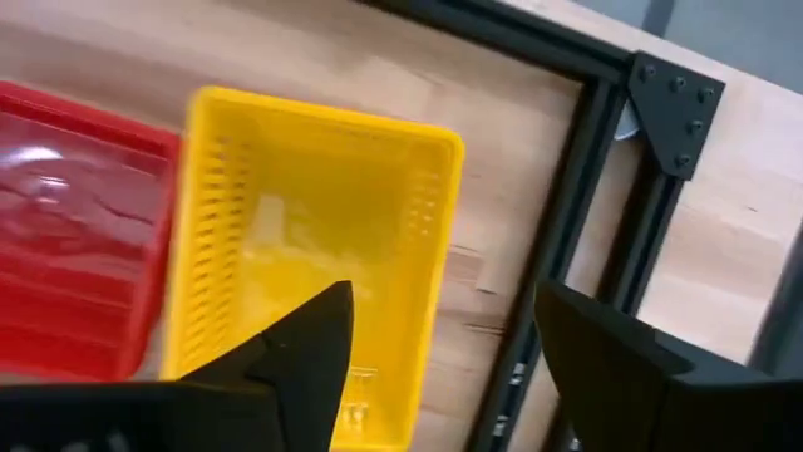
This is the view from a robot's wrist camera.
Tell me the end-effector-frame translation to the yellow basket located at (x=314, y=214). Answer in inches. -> Move the gripper 2.6 in to the left, 0.8 in down and 5.1 in forward.
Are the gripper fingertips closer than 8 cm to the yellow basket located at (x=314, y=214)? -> No.
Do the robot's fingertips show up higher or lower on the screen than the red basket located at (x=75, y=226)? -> The robot's fingertips are lower in the image.
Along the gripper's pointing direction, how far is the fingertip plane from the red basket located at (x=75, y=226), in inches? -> Roughly 4.7 in ahead of the tips.
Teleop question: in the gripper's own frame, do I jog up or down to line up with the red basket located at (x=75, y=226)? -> To aim directly at the red basket located at (x=75, y=226), the end effector must shift, in its own frame, down.
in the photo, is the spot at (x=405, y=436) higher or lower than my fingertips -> The spot at (x=405, y=436) is lower in the photo.
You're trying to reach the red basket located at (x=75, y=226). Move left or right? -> Left, as far as I can tell.
